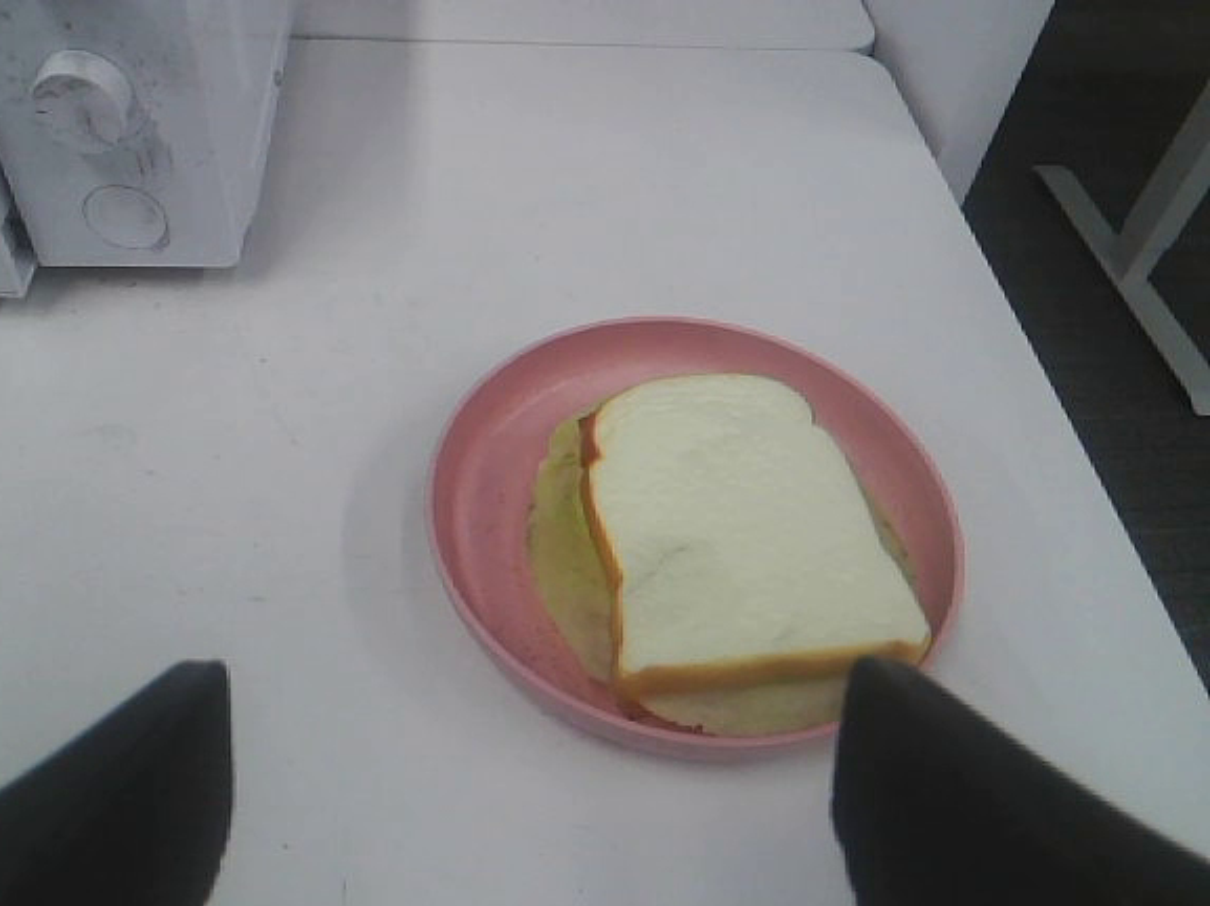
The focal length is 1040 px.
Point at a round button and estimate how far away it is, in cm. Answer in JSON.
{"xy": [122, 214], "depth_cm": 48.0}
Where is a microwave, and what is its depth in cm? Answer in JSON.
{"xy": [47, 131], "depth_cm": 44.5}
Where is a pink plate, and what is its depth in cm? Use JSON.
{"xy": [493, 441], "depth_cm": 45.1}
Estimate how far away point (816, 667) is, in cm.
35.7
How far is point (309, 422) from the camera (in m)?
0.468
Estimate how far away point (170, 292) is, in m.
0.519
